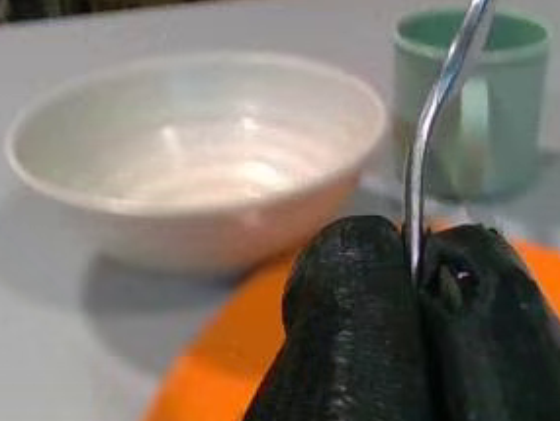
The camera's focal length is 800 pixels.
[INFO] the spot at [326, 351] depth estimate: 6.8cm.
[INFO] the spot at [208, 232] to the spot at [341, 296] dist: 20.9cm.
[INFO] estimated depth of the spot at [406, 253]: 8.3cm.
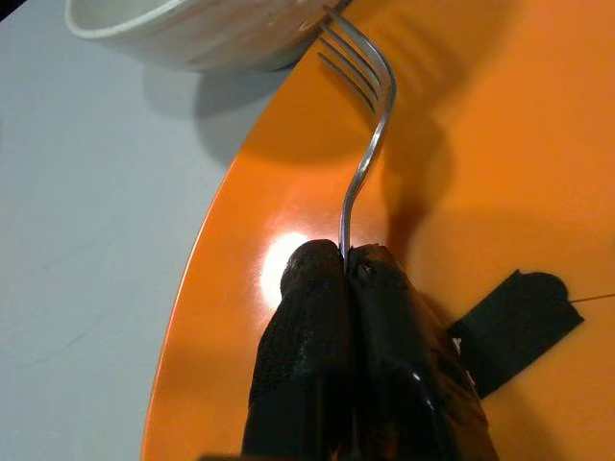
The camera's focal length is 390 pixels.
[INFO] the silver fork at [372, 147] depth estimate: 10.5cm.
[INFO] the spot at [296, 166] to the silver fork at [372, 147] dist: 2.6cm.
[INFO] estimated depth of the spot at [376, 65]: 11.2cm.
